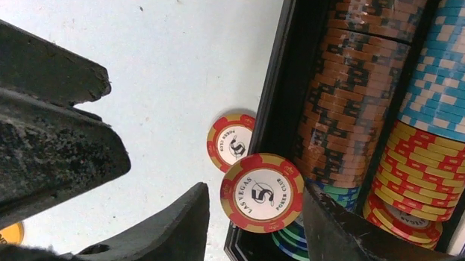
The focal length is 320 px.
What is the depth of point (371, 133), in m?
0.14
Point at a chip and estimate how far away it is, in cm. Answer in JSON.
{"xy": [263, 181], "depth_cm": 14.5}
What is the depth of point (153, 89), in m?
0.20
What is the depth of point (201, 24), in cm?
18.5
